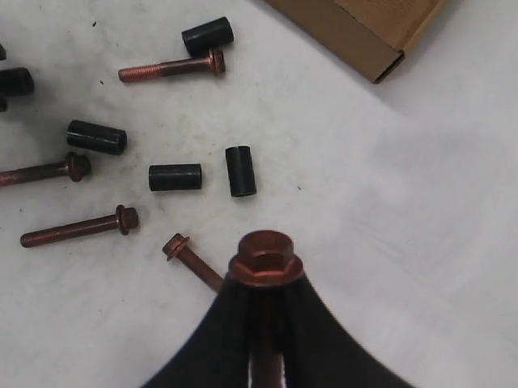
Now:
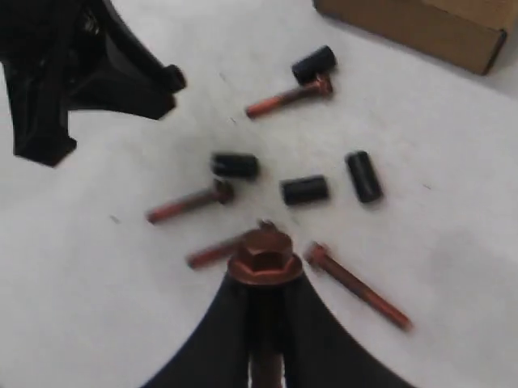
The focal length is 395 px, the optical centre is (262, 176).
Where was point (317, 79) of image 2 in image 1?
[209, 55]
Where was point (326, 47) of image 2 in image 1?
[224, 18]
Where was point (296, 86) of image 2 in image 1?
[185, 56]
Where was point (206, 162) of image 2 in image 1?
[60, 128]
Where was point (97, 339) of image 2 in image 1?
out of view
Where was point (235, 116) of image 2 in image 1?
[105, 78]
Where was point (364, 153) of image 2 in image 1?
[247, 148]
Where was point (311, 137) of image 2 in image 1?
[192, 118]
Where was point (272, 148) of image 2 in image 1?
[146, 122]
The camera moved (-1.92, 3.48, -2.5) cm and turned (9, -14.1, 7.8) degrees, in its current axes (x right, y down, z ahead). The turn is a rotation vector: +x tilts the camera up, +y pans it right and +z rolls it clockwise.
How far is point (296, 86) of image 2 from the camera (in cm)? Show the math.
Match in image 1: (185, 56)
Lens distortion: small
With the camera's turn undone = (185, 56) rotated by (-9, 14.1, -7.8) degrees = (273, 127)
Shift in y = 127 − 86 = 41 px
Pixels from centre = 127 − 176 = -49 px
Depth = (focal length × move down − pixels from centre × move ahead) ÷ shift = (395 × 3.48 − (-49) × (-2.5)) ÷ 41 = (1374.6 − 122.5) ÷ 41 = 1252.1 ÷ 41 = 30.5 cm
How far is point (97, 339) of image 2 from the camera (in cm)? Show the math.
Match in image 1: out of view, so can't triangulate
Estimated depth ≈ 29.0 cm
